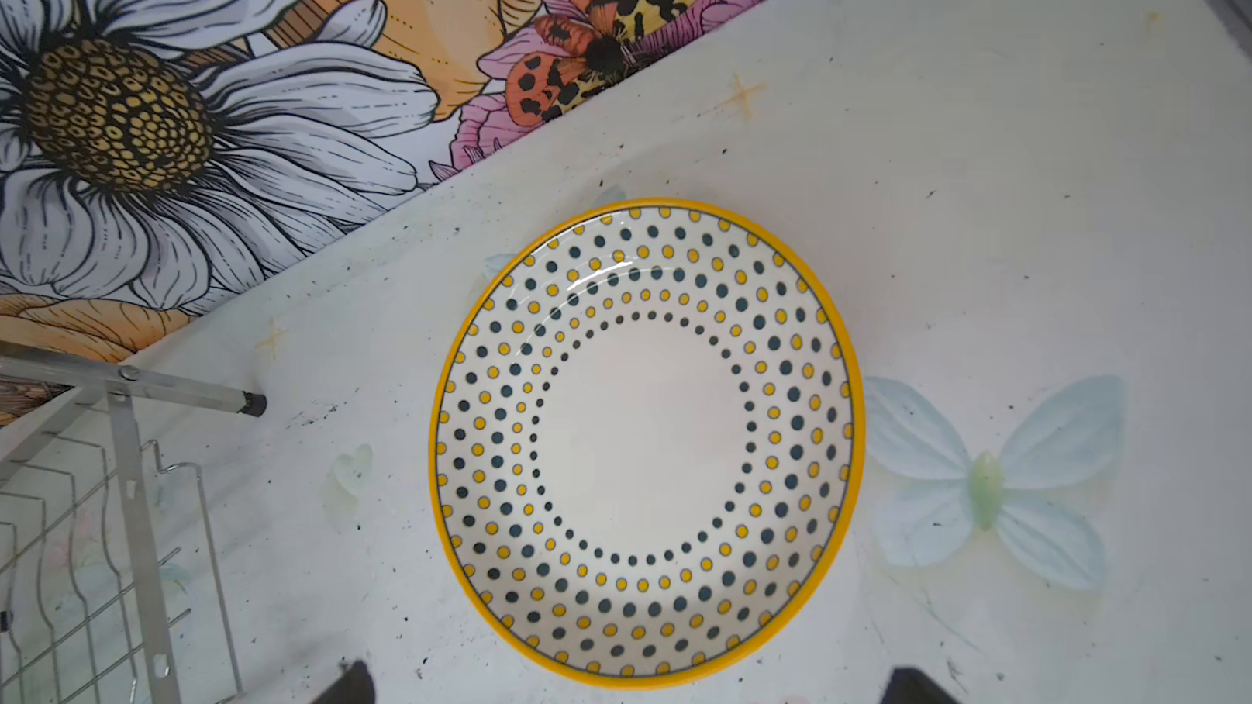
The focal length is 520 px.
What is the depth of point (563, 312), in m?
0.290
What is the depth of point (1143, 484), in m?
0.216
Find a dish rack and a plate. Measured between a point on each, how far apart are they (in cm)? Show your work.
Dish rack: at (63, 566), depth ≈ 43.5 cm
Plate: at (646, 450), depth ≈ 26.4 cm
Difference in the image plane ≈ 49.3 cm
Depth difference = 43.5 − 26.4 = 17.1 cm
Total distance = √(difference in the image plane² + depth difference²) = √(49.3² + 17.1²) = 52.2 cm
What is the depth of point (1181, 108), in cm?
23.8
